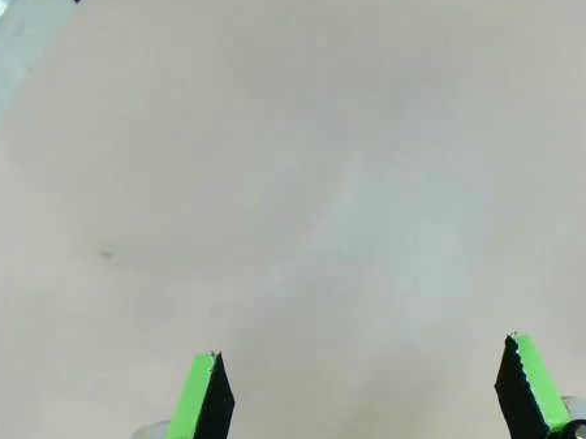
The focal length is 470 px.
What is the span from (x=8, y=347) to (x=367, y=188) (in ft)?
1.04

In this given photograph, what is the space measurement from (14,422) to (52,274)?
133 mm

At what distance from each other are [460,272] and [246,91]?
21.0 cm

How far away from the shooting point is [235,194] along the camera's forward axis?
0.34 m

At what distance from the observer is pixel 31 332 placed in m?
0.34

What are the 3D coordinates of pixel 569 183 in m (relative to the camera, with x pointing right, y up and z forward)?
(0.220, 0.031, 0.332)

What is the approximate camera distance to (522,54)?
351mm

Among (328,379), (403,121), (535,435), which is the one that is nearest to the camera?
(535,435)

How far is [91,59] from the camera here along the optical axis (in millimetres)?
369

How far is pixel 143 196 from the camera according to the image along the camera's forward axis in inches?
13.64

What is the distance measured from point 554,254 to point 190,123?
298 millimetres

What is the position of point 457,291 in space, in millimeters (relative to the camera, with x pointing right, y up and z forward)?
(118, -51, 324)

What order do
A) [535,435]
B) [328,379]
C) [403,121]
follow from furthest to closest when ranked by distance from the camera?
[403,121] → [328,379] → [535,435]

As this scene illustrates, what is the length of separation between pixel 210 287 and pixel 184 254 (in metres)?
0.03

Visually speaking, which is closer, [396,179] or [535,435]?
[535,435]

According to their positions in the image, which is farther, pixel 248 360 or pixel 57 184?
pixel 57 184

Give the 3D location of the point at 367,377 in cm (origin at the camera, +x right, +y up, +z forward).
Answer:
(5.2, -11.1, 31.7)

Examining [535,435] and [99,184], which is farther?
[99,184]

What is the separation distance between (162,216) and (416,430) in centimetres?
24.3

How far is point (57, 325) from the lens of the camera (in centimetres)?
33.4

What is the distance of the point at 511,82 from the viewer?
347 millimetres

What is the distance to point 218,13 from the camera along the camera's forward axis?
14.51 inches

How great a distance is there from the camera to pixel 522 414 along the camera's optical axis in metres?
0.10
